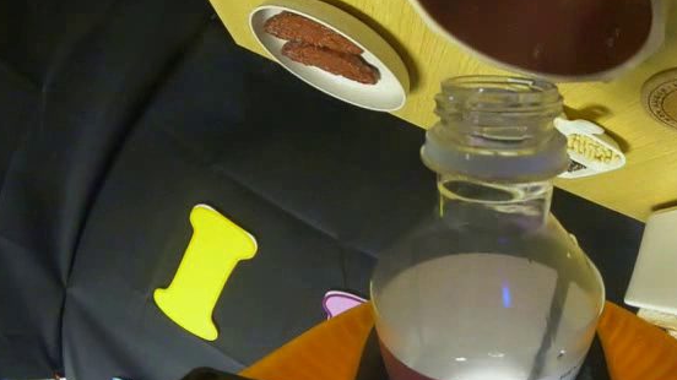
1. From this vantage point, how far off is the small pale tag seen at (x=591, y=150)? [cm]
33.8cm
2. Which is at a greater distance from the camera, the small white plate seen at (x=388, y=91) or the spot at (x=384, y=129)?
the spot at (x=384, y=129)
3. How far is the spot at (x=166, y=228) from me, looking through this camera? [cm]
79.4cm
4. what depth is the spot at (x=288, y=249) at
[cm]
71.5cm
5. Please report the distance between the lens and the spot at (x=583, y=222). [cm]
58.8cm
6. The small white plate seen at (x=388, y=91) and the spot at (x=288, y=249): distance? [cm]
38.5cm
